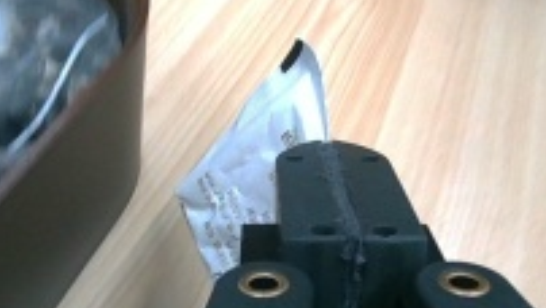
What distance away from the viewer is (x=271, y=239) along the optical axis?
95 mm

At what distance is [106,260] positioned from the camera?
0.546 ft

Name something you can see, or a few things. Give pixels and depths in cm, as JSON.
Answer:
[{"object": "table", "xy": [471, 47], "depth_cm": 26.7}, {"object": "brown compartment box", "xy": [4, 249], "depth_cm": 11.3}]

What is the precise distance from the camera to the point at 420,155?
218mm

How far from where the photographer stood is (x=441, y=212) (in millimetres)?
204

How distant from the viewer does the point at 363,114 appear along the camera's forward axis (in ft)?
0.739

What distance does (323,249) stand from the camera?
85 mm

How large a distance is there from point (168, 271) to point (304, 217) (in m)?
0.087

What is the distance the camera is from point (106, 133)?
5.46 inches

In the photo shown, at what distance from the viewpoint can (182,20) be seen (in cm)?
23.7

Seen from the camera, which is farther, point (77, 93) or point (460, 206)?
point (460, 206)

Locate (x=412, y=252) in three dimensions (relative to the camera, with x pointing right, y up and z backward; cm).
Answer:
(2.0, -1.5, -8.5)

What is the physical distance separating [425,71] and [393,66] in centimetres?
1.4

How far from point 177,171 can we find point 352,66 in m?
0.091

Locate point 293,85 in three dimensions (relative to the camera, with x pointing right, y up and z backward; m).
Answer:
(0.005, 0.016, -0.144)

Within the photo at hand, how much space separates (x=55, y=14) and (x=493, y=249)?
6.03 inches

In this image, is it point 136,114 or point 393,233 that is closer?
point 393,233

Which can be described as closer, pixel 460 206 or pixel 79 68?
pixel 79 68
